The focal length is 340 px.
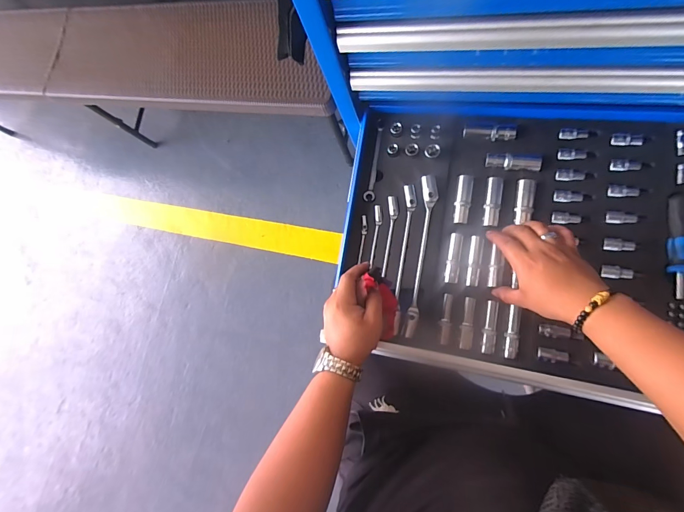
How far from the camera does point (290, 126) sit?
3.947 feet

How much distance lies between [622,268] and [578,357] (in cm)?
13.8

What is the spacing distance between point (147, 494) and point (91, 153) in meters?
1.401

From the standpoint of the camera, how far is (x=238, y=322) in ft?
4.047

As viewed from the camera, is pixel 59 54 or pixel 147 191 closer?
pixel 59 54

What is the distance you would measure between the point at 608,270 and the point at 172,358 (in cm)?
138.0

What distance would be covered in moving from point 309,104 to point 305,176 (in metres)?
0.395

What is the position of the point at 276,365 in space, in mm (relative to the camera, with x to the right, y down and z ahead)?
(-229, 386, 1182)

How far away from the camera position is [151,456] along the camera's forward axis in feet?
4.250

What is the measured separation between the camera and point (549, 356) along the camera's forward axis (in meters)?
0.472

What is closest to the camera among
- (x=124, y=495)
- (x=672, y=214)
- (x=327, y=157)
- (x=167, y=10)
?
(x=672, y=214)

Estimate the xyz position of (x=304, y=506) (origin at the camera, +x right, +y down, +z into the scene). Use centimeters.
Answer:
(-4.1, 27.4, 36.7)

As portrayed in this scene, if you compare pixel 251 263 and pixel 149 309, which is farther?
pixel 149 309

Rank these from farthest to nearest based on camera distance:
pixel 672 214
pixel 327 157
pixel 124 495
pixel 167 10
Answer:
pixel 124 495 > pixel 327 157 > pixel 167 10 > pixel 672 214

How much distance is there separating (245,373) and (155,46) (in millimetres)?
1061

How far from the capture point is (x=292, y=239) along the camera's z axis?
1203mm

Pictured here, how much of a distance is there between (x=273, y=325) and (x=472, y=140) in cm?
91.3

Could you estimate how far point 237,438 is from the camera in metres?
1.187

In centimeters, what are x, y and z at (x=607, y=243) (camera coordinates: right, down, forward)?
(37.6, -1.7, 47.4)

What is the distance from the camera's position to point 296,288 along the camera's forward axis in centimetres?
117.1

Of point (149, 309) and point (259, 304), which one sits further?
point (149, 309)

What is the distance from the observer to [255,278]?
1.213 metres

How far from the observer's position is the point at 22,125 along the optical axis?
1492 mm
